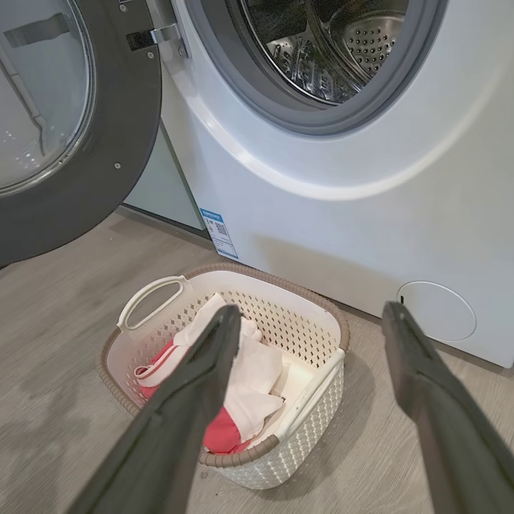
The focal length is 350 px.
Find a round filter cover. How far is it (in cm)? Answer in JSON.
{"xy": [436, 310], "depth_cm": 47.8}
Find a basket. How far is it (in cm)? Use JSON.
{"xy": [293, 442], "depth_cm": 34.0}
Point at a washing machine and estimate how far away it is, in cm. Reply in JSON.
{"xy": [422, 178], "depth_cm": 36.4}
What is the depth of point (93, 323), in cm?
71.0
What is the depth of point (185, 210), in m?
0.748
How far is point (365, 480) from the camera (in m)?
0.413
